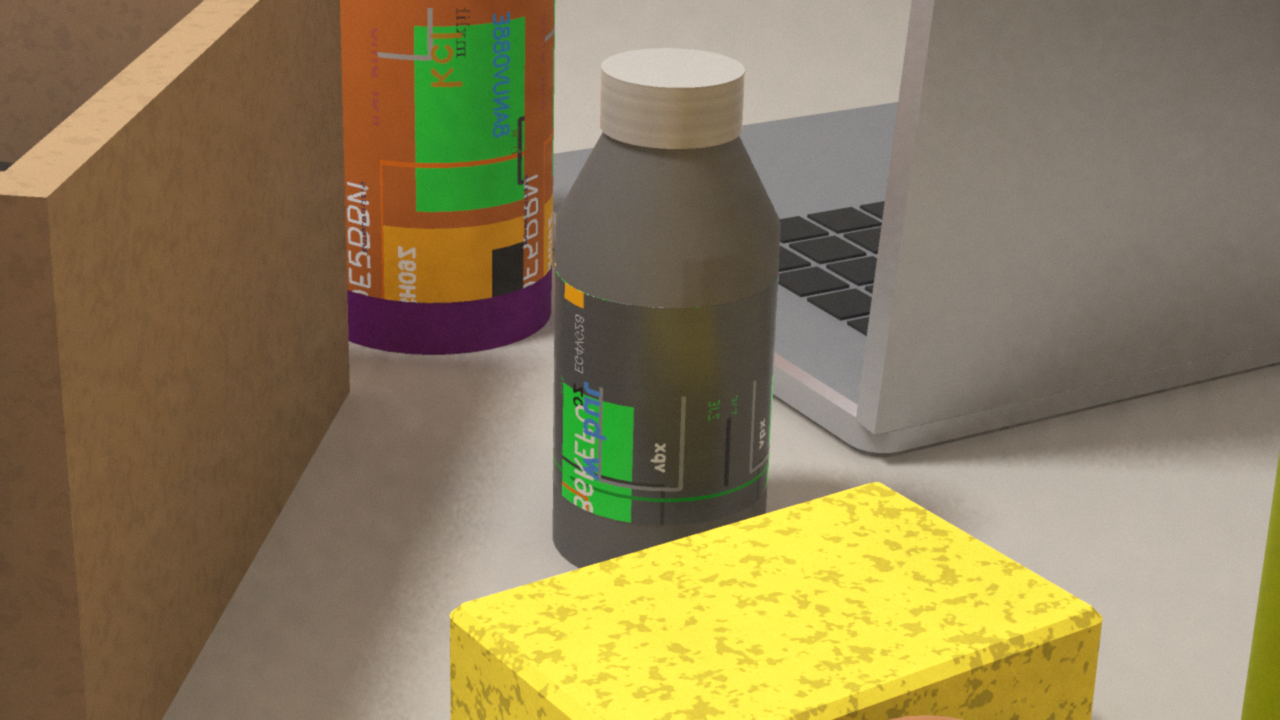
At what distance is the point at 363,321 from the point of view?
24.71 inches

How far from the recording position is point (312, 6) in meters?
0.54

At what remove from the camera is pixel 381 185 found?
0.61 meters

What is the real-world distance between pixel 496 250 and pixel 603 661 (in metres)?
0.23

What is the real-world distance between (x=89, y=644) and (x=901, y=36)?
1.955ft

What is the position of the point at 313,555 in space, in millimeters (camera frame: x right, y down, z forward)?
(-72, 43, 520)

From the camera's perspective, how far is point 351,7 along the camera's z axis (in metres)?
0.59

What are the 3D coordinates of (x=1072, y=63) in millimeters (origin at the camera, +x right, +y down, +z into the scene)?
(100, -69, 544)

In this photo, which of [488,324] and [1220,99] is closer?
[1220,99]

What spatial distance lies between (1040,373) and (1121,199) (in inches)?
1.88

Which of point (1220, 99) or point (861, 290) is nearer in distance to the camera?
point (1220, 99)

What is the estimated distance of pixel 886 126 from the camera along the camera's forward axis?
78.6 cm

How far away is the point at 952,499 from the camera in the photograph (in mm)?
553

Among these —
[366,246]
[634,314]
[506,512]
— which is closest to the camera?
[634,314]

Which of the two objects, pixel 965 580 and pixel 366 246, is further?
pixel 366 246

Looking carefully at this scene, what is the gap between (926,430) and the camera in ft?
1.89

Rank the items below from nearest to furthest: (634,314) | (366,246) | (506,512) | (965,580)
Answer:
(965,580) < (634,314) < (506,512) < (366,246)

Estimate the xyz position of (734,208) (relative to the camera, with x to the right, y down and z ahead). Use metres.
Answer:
(0.020, -0.031, 0.486)

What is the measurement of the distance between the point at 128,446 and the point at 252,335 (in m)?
0.08

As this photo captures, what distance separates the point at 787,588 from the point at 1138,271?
0.19 m

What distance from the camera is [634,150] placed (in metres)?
0.48

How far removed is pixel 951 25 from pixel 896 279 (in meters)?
0.06

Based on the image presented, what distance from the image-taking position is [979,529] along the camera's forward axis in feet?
1.77
